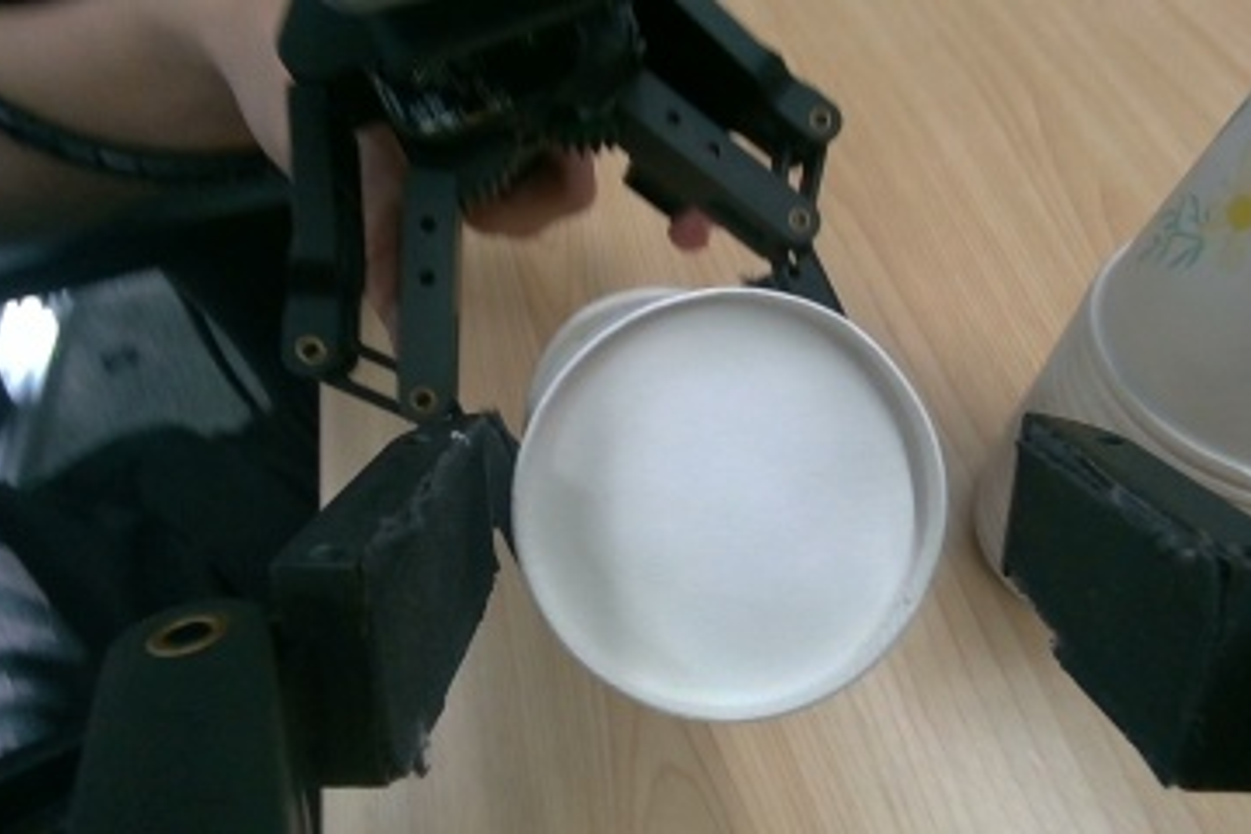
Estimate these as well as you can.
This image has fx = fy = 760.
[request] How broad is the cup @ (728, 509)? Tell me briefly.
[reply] It measures about 5.8 centimetres.
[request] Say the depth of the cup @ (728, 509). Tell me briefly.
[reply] The depth is 10.2 centimetres.
